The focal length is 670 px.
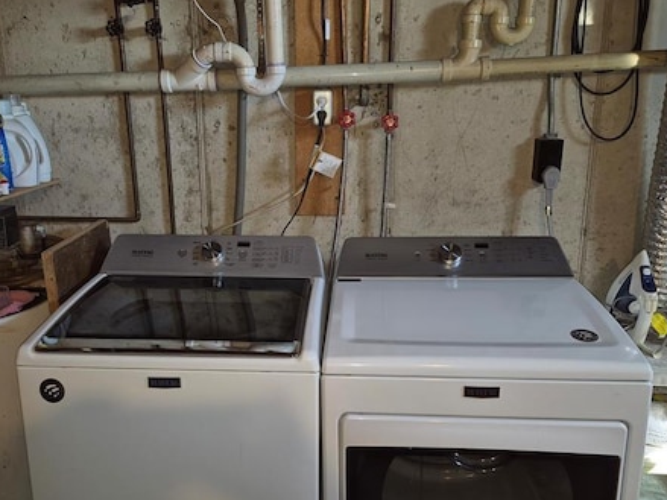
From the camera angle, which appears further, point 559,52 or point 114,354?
point 559,52

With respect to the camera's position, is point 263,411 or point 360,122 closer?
point 263,411

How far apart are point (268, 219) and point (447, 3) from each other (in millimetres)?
843

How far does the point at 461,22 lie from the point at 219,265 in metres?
0.99

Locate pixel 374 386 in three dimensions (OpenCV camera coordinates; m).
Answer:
(0.08, 0.28, 1.37)

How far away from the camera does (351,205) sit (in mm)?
2140

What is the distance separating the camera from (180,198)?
214 centimetres

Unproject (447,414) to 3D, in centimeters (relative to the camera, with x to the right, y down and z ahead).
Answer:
(23, 34, 139)

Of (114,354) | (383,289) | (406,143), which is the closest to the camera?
(114,354)

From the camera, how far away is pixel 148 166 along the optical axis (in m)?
2.12

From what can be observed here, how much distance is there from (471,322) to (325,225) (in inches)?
29.3

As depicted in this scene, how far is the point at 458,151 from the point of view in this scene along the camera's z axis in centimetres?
210

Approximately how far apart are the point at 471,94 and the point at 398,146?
26cm

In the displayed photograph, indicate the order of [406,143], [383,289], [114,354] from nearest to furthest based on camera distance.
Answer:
[114,354] → [383,289] → [406,143]

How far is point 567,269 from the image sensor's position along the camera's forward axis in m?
1.88

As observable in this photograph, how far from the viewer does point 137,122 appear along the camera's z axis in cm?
209

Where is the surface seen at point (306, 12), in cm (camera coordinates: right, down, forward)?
(-8, -71, 200)

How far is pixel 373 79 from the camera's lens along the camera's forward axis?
1958 mm

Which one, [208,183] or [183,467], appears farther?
[208,183]

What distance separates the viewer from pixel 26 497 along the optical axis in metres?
1.75

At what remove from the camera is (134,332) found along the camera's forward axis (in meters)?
1.50

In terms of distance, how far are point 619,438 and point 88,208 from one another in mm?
1668

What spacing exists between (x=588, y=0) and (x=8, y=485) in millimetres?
2103
